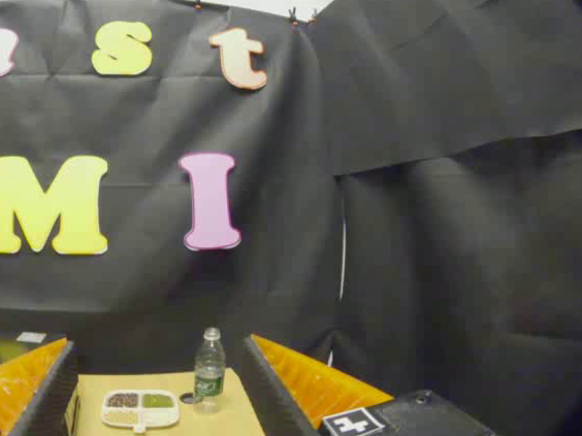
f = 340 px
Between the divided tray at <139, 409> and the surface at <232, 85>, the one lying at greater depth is the surface at <232, 85>.
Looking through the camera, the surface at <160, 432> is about 457 mm away.
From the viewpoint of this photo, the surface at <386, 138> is 926 mm away.
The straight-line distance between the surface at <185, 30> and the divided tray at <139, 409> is 1278 mm.
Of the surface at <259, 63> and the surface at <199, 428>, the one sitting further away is the surface at <259, 63>.
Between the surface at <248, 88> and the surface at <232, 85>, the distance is 54 mm.
